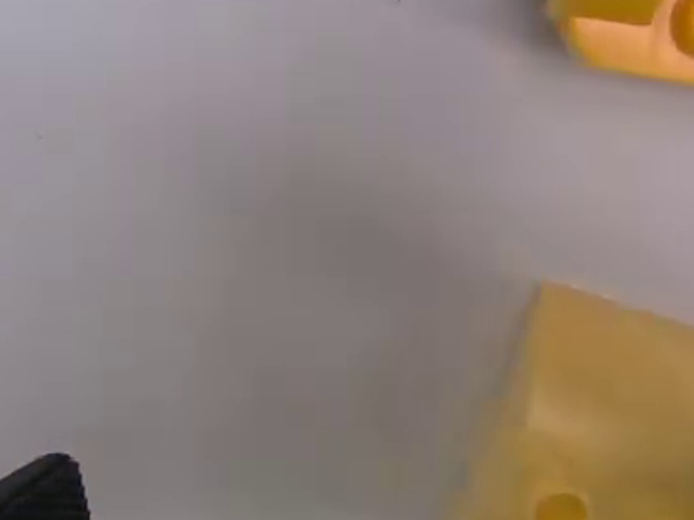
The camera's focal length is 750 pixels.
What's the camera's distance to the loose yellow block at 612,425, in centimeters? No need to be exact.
around 10 centimeters

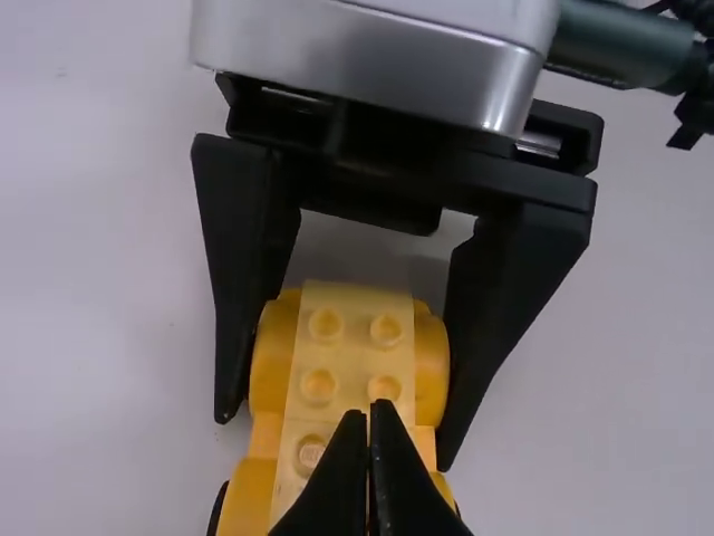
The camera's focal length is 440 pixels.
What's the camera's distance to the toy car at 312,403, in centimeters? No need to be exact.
around 11 centimeters

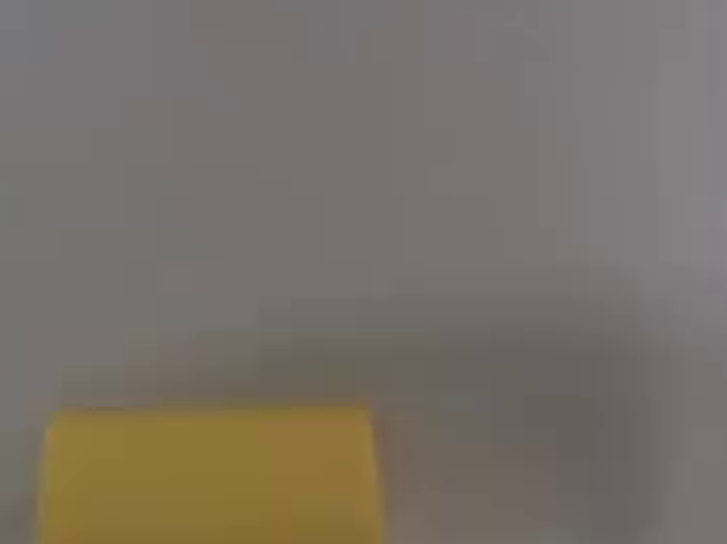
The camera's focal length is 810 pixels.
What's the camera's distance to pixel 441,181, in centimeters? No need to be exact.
around 7 centimeters

